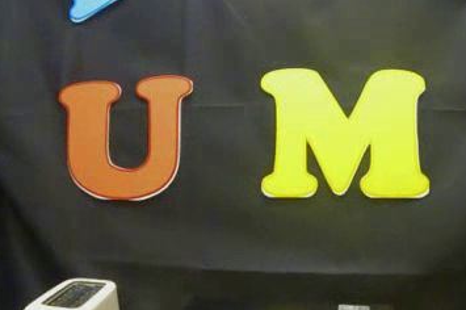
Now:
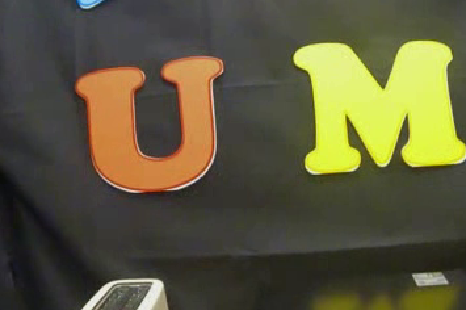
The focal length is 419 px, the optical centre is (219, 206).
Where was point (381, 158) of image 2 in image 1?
[338, 186]
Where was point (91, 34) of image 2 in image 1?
[77, 47]
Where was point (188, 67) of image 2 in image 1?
[160, 85]
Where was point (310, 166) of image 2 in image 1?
[266, 188]
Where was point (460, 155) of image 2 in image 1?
[421, 189]
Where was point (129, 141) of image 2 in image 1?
[101, 150]
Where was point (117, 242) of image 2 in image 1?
[85, 243]
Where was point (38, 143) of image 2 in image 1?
[22, 146]
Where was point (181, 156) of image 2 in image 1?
[147, 169]
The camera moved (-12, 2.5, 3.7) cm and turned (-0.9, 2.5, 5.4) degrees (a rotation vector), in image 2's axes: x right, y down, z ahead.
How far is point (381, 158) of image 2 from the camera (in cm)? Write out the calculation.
Match in image 1: (338, 186)
Lens distortion: too large to triangulate
Depth ≈ 74.5 cm
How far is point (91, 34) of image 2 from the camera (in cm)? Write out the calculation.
Match in image 1: (77, 47)
Lens distortion: too large to triangulate
Depth ≈ 78.6 cm
